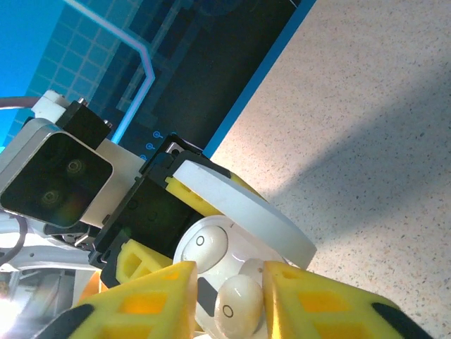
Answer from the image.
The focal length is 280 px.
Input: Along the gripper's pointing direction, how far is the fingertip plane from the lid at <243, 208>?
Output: 8 millimetres
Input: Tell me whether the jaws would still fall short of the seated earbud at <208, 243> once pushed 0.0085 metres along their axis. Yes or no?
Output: Yes
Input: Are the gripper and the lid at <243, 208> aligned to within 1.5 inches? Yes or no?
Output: Yes
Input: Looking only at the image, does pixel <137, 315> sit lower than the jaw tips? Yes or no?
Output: Yes
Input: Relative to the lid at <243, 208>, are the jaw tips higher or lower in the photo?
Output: Lower
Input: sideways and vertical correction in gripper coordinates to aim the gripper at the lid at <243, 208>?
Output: 4 millimetres right / 21 millimetres up
